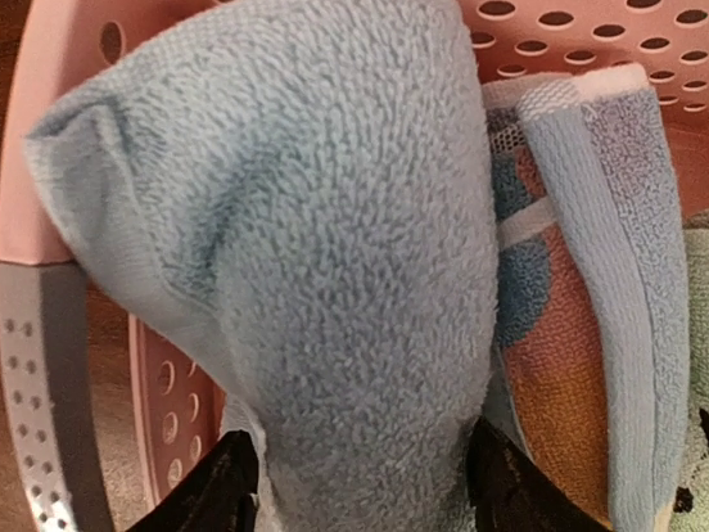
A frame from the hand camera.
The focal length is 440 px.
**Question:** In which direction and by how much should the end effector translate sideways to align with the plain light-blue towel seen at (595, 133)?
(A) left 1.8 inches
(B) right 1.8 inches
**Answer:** B

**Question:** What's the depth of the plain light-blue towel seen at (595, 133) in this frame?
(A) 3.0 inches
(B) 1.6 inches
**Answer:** A

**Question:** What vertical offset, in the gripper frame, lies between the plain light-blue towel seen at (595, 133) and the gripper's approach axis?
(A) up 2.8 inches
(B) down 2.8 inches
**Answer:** A

